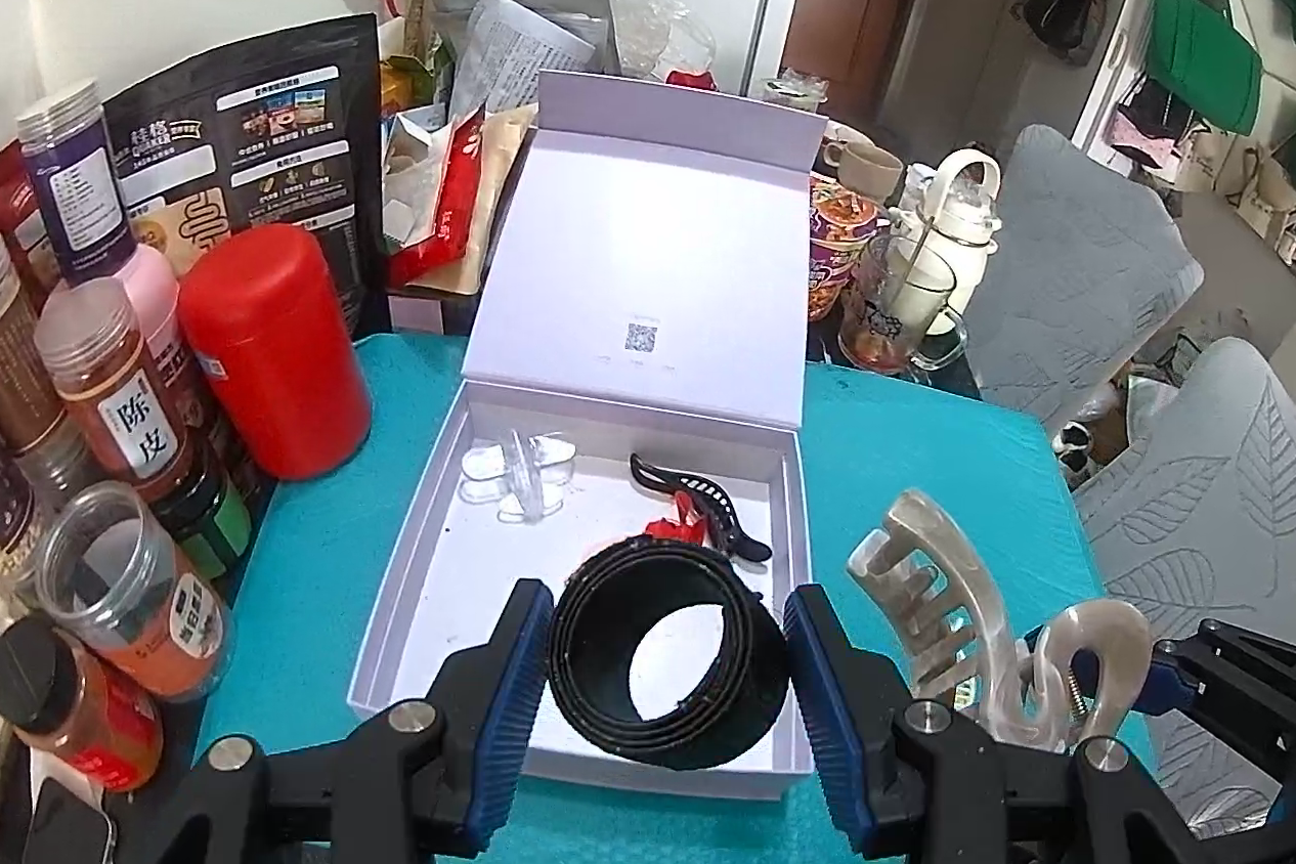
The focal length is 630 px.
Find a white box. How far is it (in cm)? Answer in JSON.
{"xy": [656, 213], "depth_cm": 43.8}
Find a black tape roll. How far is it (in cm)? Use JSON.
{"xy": [645, 578], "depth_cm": 11.9}
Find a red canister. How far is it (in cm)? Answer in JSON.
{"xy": [258, 310], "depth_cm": 29.1}
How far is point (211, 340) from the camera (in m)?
0.287
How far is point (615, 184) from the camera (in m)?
0.443
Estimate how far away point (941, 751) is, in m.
0.068
